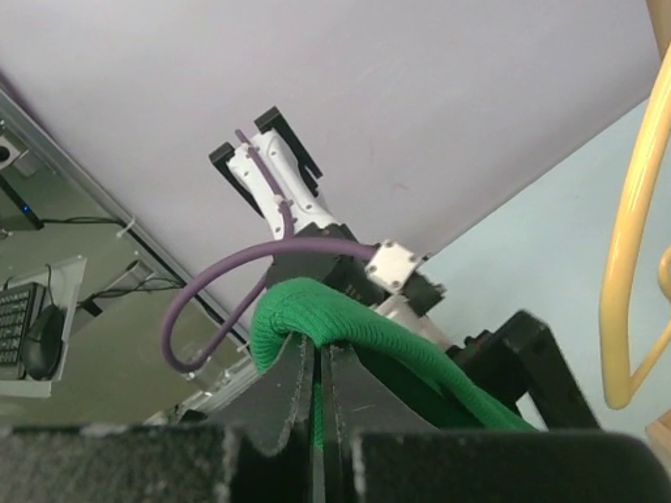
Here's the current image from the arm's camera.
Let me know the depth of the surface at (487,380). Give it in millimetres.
267 millimeters
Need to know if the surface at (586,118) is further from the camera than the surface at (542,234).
yes
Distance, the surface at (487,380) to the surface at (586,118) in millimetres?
912 millimeters
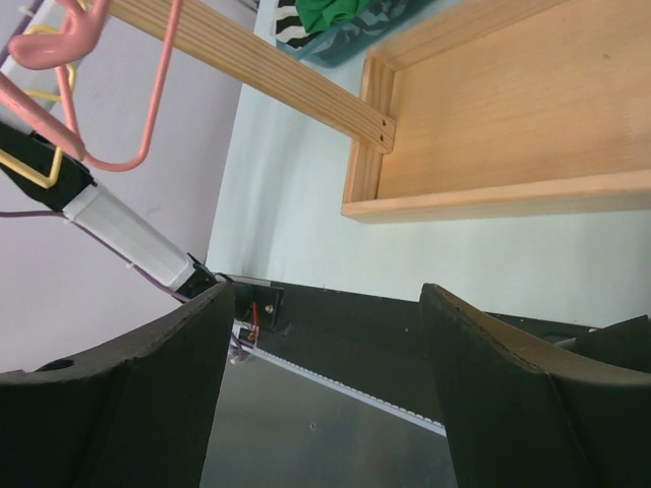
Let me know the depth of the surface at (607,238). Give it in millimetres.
335 millimeters
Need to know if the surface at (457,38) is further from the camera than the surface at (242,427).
no
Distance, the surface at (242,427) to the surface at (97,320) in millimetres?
410 millimeters
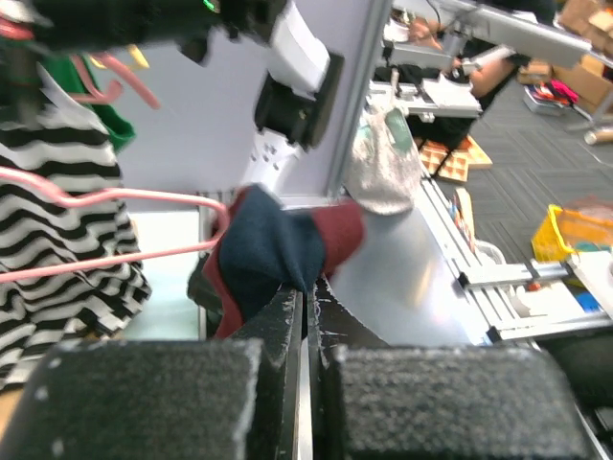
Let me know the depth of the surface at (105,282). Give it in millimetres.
488 millimeters
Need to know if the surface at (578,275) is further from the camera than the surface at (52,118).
yes
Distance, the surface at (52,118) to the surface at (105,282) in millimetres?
242 millimeters
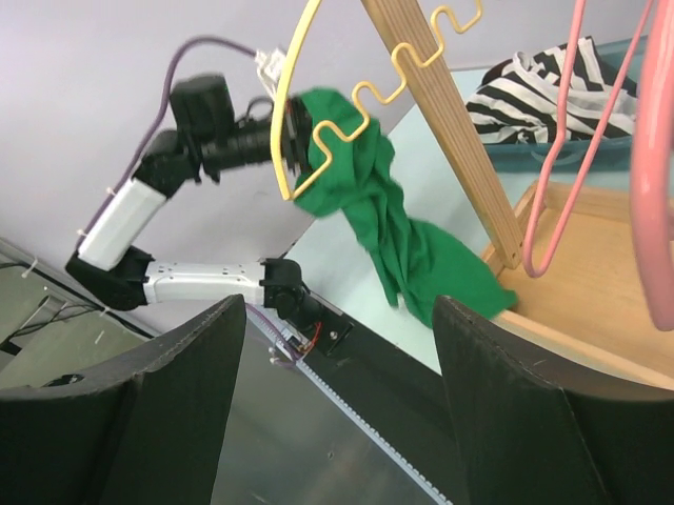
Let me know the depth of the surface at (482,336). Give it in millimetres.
102 millimeters
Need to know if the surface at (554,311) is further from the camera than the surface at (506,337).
yes
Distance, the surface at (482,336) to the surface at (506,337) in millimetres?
6 millimeters
